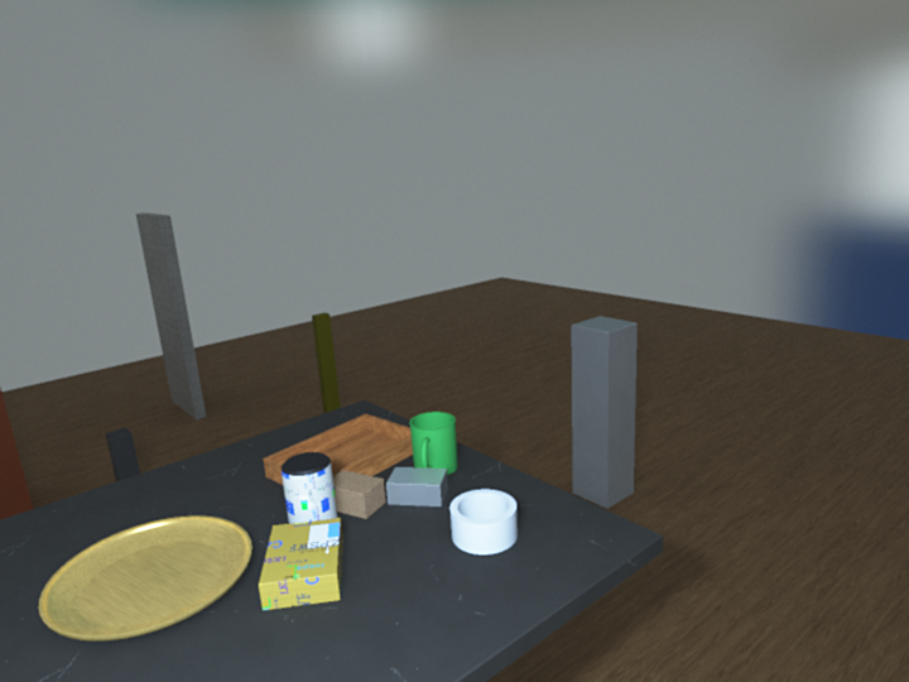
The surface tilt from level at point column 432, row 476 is 0 degrees.
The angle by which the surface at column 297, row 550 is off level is 0 degrees.
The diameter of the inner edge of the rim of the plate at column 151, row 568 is 10.2 inches.
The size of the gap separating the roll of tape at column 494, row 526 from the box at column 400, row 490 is 2.3 inches.
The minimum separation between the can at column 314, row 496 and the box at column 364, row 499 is 0.4 inches.
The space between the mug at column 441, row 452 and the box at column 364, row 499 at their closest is 3.0 inches.
